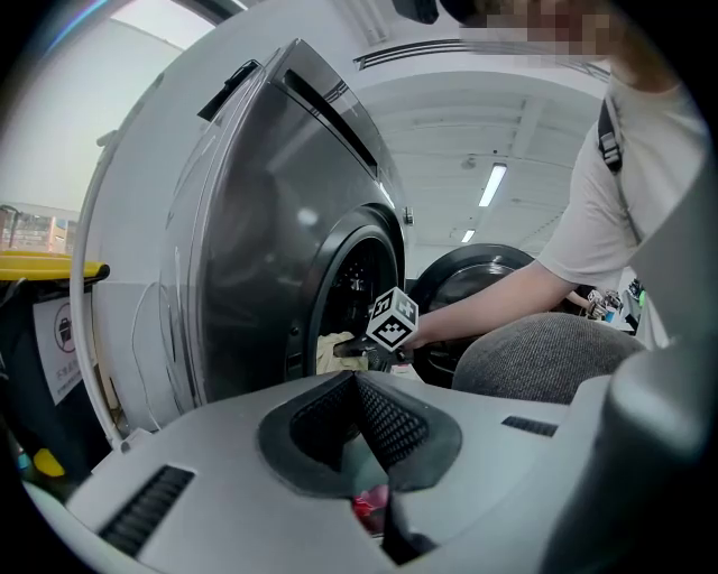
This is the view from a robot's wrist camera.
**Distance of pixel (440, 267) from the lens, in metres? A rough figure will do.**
approximately 0.46 m

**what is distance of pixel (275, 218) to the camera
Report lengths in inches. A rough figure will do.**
approximately 4 in

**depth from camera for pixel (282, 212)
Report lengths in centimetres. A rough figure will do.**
approximately 12 cm

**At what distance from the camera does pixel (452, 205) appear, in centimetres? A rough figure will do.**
approximately 287 cm

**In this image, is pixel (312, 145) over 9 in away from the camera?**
no

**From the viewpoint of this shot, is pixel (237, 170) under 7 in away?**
yes

